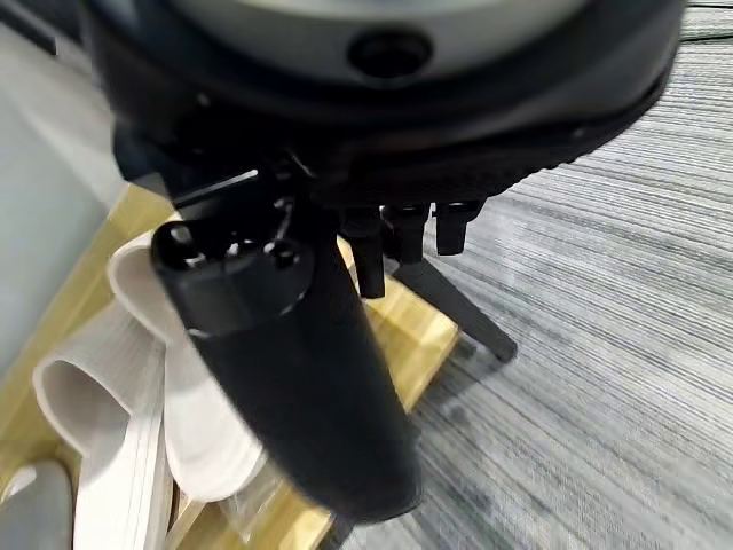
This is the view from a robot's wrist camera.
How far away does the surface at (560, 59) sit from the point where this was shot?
1.8in
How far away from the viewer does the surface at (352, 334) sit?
3.1in
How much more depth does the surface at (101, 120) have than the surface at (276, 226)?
9.9in
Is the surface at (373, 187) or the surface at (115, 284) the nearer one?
the surface at (373, 187)
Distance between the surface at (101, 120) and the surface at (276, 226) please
14.3in
